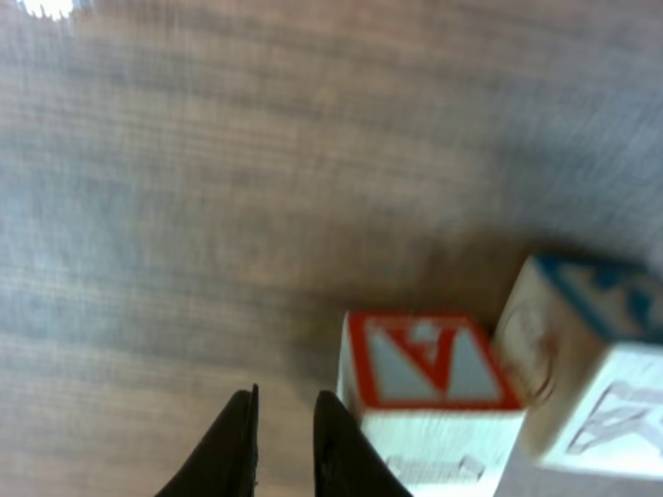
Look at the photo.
sensor-to-point at column 86, row 120 distance ... 7.9 centimeters
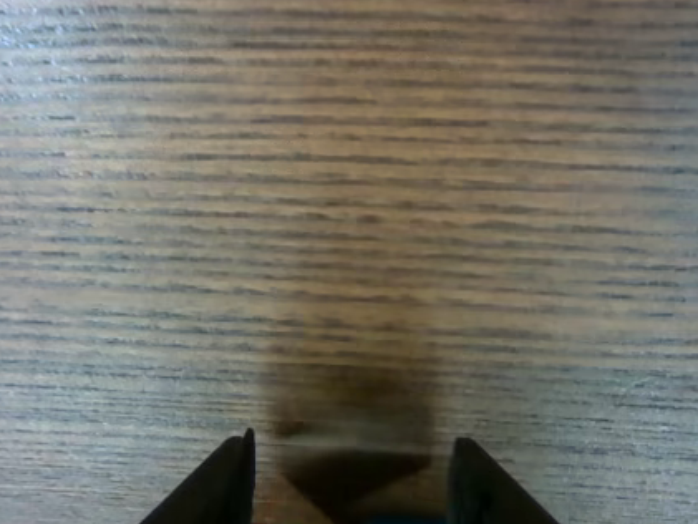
sensor-to-point at column 672, row 196 distance ... 8.5 centimeters
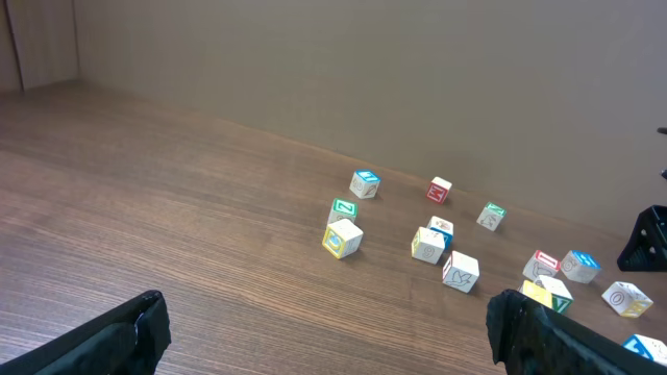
sensor-to-point at column 149, row 28 distance ... 57.4 centimeters
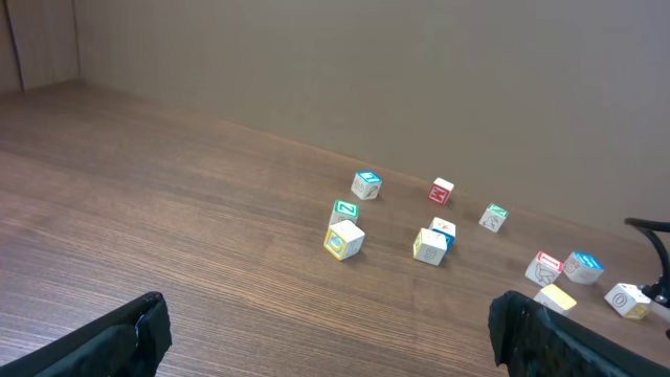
sensor-to-point at column 274, row 197 distance ... 45.2 centimeters
